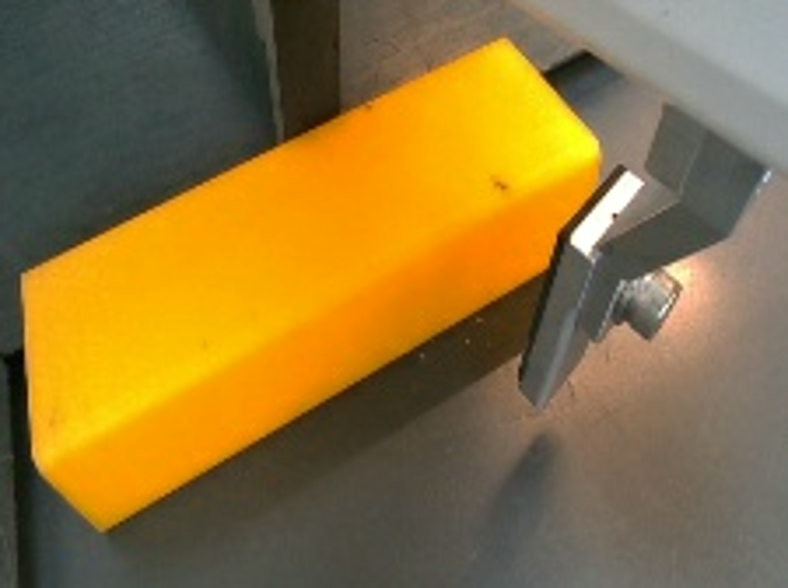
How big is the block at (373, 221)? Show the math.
Actual size ~ 14.8 cm
Opposite edges: (33, 421), (568, 108)
Size in the image = sqrt((568 - 33)**2 + (421 - 108)**2) = 620 px
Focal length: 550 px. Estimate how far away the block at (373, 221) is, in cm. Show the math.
Depth = focal length * actual size / size in the image = 550 * 14.8 / 620 = 13.1 cm
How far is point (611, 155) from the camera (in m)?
0.190
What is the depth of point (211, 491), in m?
0.144
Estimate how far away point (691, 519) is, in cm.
13.1
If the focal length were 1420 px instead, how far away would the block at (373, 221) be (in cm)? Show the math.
Depth = focal length * actual size / size in the image = 1420 * 14.8 / 620 = 33.9 cm
